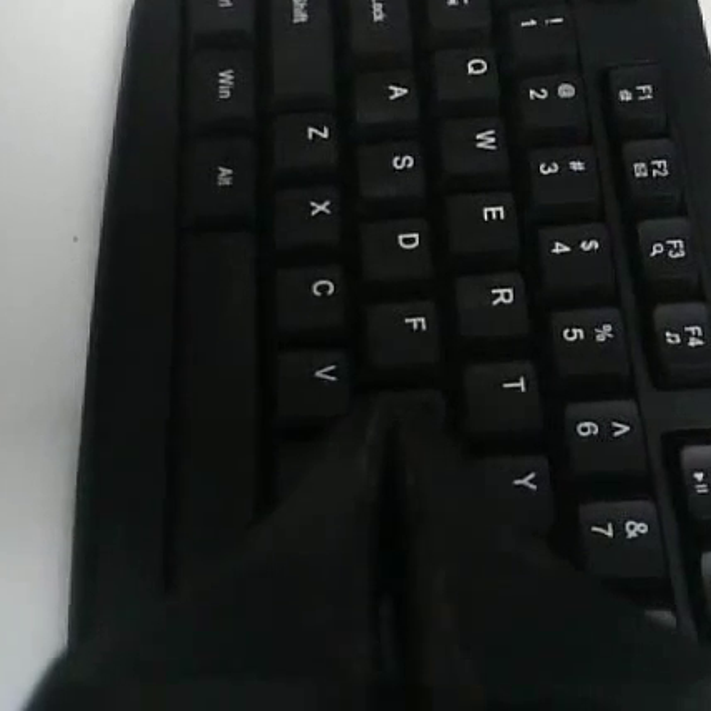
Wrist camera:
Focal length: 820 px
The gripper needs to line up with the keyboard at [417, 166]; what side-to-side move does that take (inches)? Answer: right 0.3
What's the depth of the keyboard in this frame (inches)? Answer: 7.3
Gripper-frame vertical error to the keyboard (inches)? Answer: up 1.3
